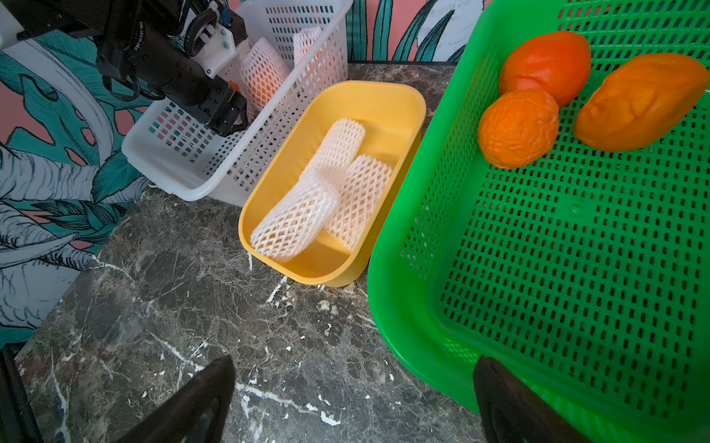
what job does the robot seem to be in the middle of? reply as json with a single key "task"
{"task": "sorting fake produce and foam nets into separate containers"}
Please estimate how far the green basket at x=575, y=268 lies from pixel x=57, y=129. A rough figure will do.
Estimated: 0.77 m.
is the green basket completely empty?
no, it isn't
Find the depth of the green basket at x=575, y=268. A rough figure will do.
I'd say 0.22 m.
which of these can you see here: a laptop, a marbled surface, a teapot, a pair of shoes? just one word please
surface
